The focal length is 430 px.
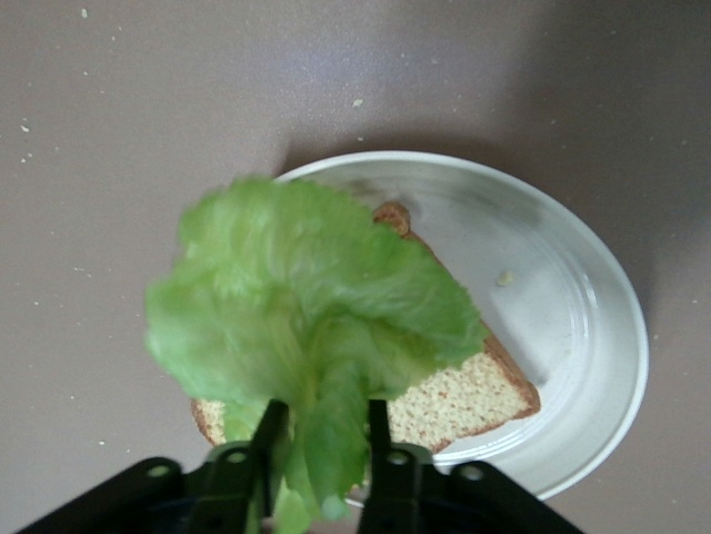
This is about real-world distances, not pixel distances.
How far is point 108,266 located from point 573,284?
0.758 ft

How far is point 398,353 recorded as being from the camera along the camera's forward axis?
0.458ft

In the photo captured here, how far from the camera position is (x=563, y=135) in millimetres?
156

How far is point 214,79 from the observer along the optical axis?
174 mm

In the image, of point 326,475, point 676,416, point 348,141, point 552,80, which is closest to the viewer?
point 326,475

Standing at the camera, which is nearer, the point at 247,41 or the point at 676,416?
the point at 247,41

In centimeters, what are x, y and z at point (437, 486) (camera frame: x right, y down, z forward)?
(2.1, 5.7, 11.1)

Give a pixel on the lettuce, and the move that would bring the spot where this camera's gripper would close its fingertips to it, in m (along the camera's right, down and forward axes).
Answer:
(300, 300), offset (-0.007, -0.050, -0.029)

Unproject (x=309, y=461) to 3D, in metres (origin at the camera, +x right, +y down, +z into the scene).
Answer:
(-0.014, 0.056, 0.125)

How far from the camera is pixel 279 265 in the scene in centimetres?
13.2

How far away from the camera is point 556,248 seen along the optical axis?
6.38 inches

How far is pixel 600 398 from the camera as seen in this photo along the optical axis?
18.3 centimetres

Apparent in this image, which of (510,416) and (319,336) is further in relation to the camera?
(510,416)

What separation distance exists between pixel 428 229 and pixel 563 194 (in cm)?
5.4

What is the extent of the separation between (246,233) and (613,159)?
0.439 ft

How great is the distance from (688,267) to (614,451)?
106mm

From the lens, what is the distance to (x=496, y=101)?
0.512ft

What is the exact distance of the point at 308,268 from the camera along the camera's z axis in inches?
5.24

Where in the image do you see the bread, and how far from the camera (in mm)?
(467, 395), 191 mm
